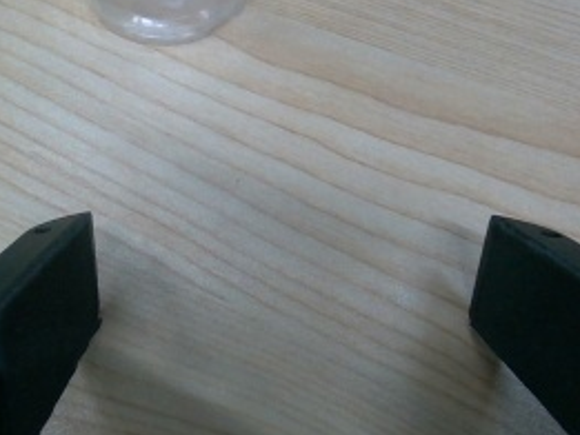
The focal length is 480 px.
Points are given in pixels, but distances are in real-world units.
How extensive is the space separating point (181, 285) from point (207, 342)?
0.046ft

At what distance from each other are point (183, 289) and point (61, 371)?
36 mm

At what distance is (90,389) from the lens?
9.1cm

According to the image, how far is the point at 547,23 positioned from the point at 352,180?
8.6 cm

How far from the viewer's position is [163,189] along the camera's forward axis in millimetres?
114

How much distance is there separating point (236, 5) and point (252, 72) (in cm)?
2.6

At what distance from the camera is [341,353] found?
9.9cm

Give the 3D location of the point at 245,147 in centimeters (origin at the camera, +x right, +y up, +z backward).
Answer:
(-1.1, 1.8, -12.2)

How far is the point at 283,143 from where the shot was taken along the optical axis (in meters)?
0.123

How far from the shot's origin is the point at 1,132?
118 millimetres

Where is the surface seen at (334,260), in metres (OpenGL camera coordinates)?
(0.010, -0.010, -0.109)

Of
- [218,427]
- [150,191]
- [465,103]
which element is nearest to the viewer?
[218,427]

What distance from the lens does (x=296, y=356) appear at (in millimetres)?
98

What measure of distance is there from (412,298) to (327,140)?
1.75 inches

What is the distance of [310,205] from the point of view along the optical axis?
11.5 centimetres

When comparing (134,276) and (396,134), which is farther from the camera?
(396,134)

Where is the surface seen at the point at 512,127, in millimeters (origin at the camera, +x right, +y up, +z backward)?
(57, 23, -132)

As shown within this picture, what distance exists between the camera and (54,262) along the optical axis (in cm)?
6.7

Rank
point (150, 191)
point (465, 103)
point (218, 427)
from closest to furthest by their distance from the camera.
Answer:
point (218, 427)
point (150, 191)
point (465, 103)

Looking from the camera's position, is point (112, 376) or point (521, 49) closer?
point (112, 376)

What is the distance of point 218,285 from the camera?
0.340 feet

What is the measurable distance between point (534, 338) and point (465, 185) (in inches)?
1.99

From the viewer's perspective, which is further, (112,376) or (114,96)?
(114,96)
